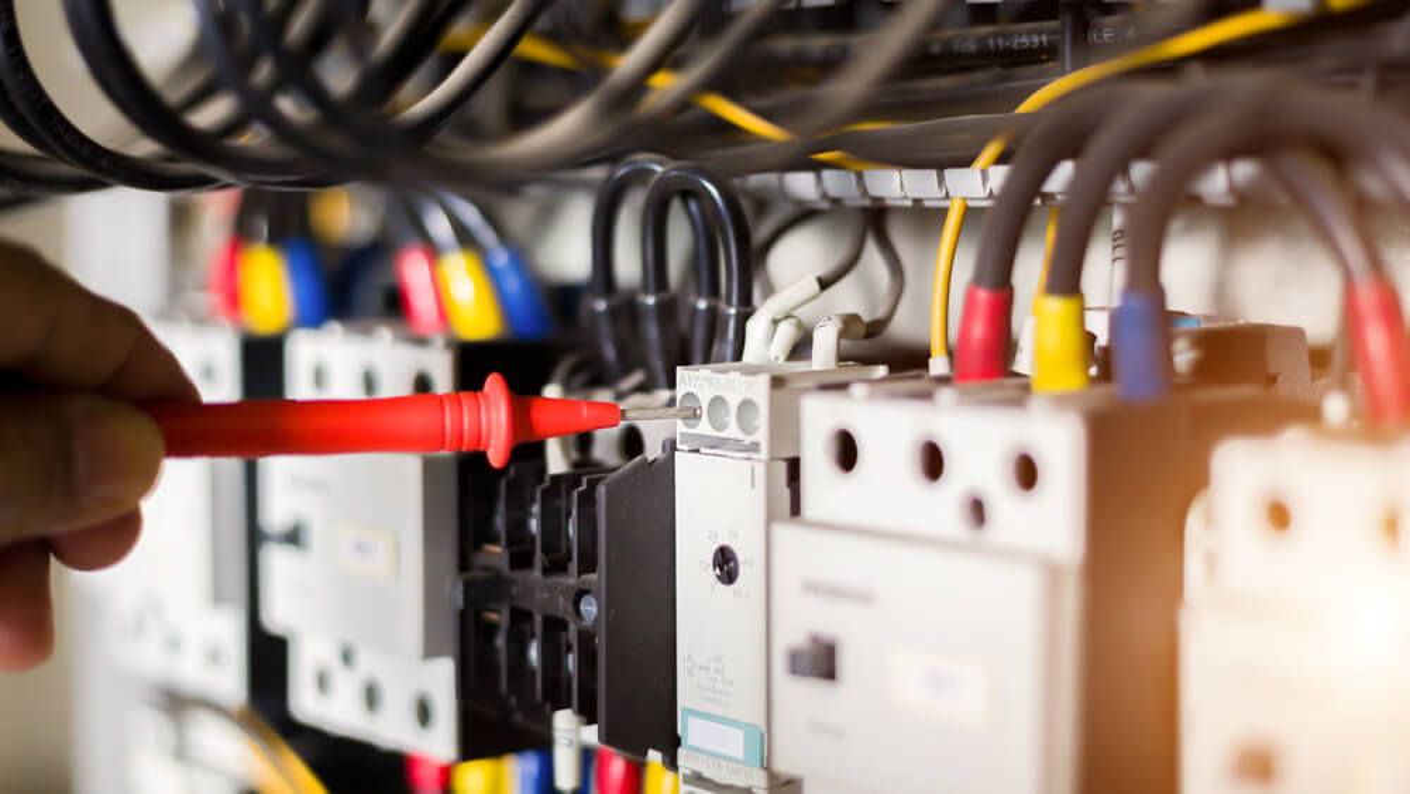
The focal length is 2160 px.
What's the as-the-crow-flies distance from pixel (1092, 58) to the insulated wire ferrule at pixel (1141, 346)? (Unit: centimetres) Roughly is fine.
11 centimetres
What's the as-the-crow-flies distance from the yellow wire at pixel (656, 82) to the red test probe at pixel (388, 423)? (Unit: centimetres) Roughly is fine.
14 centimetres
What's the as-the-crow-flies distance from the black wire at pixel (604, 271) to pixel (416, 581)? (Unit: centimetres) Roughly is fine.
9 centimetres
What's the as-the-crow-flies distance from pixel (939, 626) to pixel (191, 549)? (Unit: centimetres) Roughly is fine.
29 centimetres
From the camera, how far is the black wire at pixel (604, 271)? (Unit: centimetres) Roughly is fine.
51 centimetres
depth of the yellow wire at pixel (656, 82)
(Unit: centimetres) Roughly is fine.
53 centimetres
